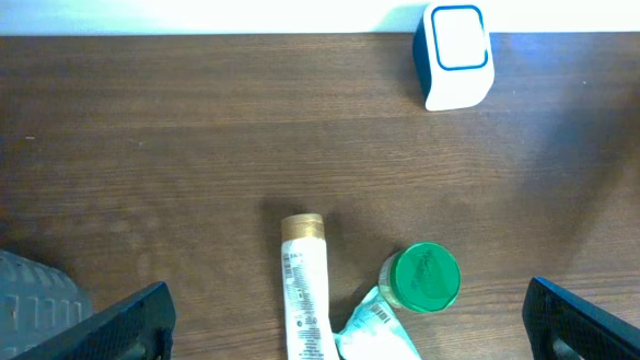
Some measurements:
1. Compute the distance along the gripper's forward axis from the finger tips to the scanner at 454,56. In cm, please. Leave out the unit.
40.8
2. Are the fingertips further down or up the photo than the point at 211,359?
up
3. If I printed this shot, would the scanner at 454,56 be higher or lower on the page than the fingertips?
higher
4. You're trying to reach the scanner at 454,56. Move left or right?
right
